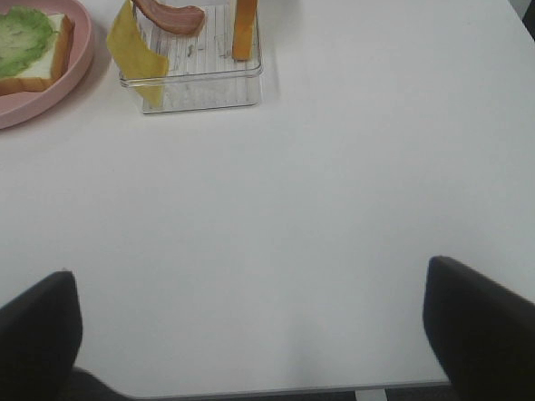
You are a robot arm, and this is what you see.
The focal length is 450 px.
How far is it, along the gripper's heading, from the fingertips to the cheese slice at (239, 1)?
35.8 cm
